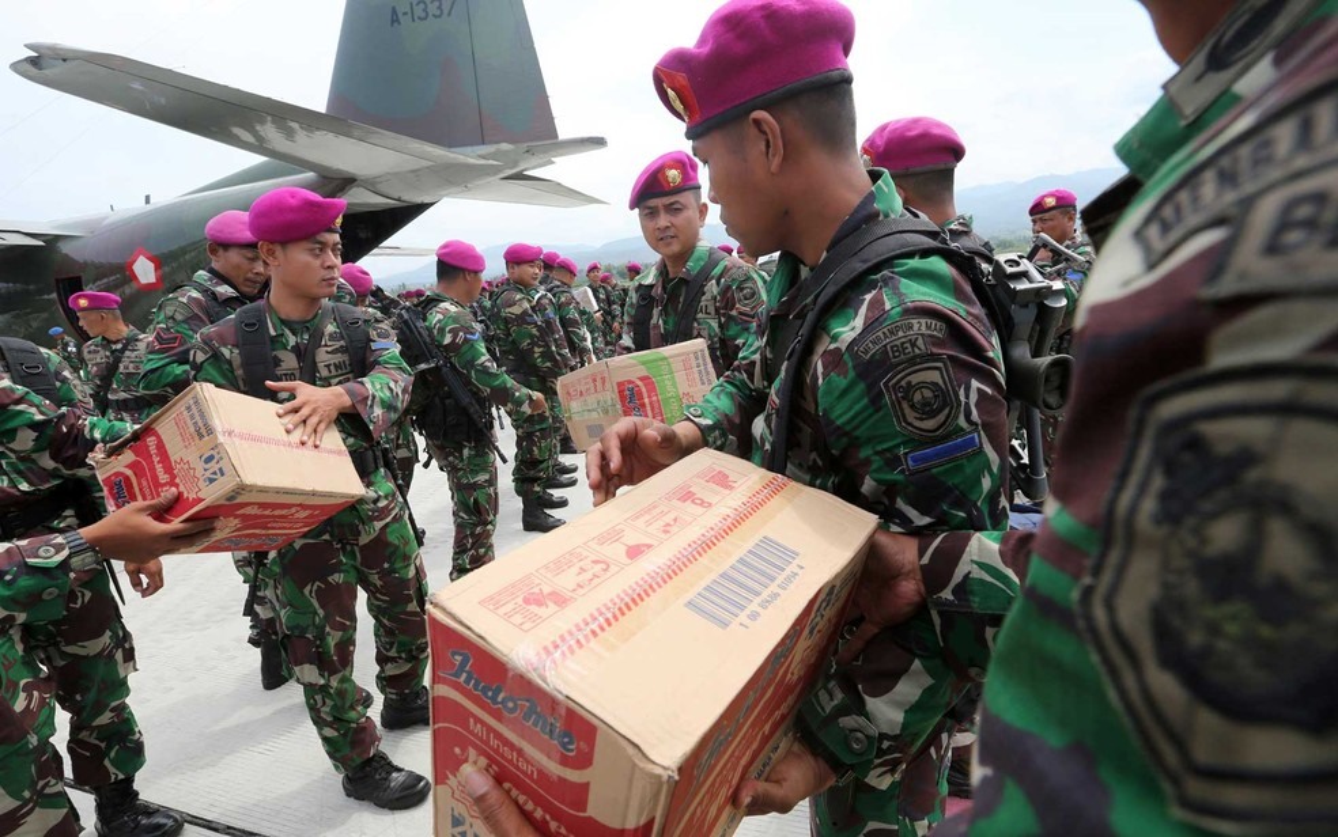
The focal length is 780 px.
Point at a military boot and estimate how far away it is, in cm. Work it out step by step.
Position in the image: (386, 784)
Endpoints: (344, 776), (430, 792)
Size in pixels = √((430 − 344)² + (792 − 776)²) = 87 px
Real size ≈ 20.8 cm
Depth = focal length × real size / size in pixels = 780 × 20.8 / 87 = 186.5 cm
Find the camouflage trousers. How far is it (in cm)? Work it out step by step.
Position in the image: (333, 614)
Endpoints: (341, 772), (380, 470)
Size in pixels = √((380 − 341)² + (772 − 470)²) = 305 px
Real size ≈ 72.1 cm
Depth = focal length × real size / size in pixels = 780 × 72.1 / 305 = 184.4 cm
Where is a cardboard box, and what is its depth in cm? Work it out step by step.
Position in the image: (233, 470)
Endpoints: (99, 459), (361, 495)
Size in pixels = √((361 − 99)² + (495 − 459)²) = 264 px
Real size ≈ 49.9 cm
Depth = focal length × real size / size in pixels = 780 × 49.9 / 264 = 147.4 cm
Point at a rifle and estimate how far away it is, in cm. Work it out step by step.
Position in the image: (433, 362)
Endpoints: (378, 287), (503, 462)
Size in pixels = √((503 − 378)² + (462 − 287)²) = 215 px
Real size ≈ 80.7 cm
Depth = focal length × real size / size in pixels = 780 × 80.7 / 215 = 292.8 cm
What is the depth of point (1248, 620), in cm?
49.6
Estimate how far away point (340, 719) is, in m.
1.830
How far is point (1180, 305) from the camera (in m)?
0.514
